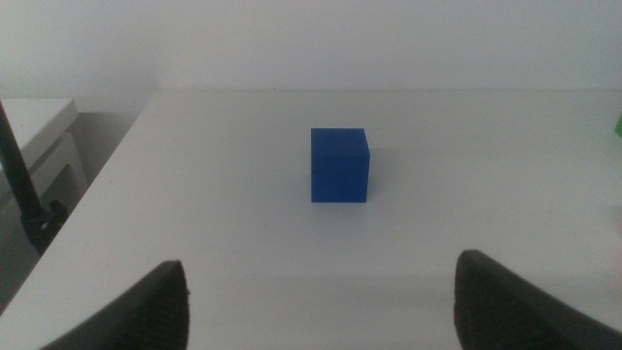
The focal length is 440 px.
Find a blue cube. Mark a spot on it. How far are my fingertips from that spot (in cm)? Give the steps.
Where the fingertips would meet: at (325, 289), depth ≈ 11.9 cm
Blue cube: at (340, 165), depth ≈ 37.2 cm
Ahead = object depth − fingertip depth = 37.2 − 11.9 = 25.3 cm
Right of the fingertips ≈ 2.1 cm
Down from the fingertips ≈ -3.9 cm
Straight-line distance = √(ahead² + right² + down²) = √(25.3² + 2.1² + (-3.9)²) = 25.7 cm
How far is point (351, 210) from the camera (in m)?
0.393
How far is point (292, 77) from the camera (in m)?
0.618
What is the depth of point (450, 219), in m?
0.382
